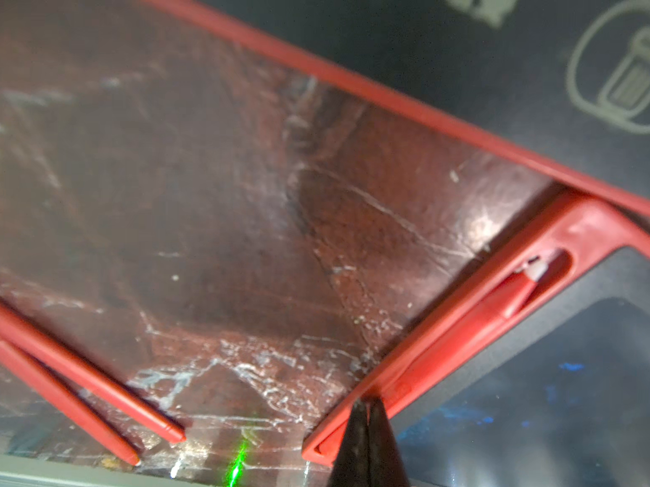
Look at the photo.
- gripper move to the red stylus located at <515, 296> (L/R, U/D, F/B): Right: 3.4 cm, up: 5.0 cm and back: 0.9 cm.
